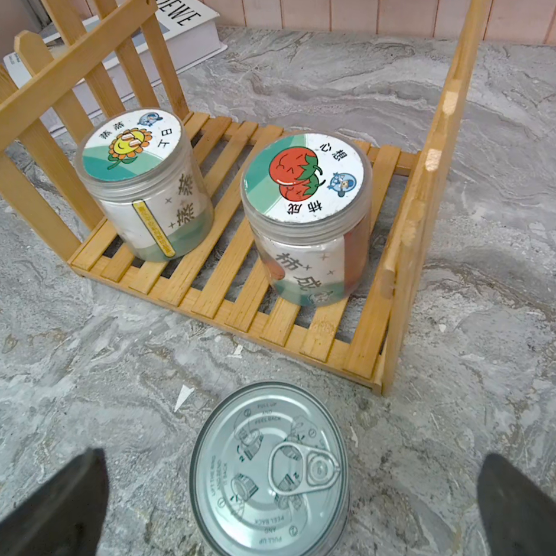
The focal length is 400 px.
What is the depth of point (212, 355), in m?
0.31
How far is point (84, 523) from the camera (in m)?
0.08
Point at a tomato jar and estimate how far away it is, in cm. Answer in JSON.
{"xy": [308, 180], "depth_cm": 25.0}
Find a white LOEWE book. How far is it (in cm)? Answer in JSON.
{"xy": [185, 18], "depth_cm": 55.6}
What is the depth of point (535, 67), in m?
0.45
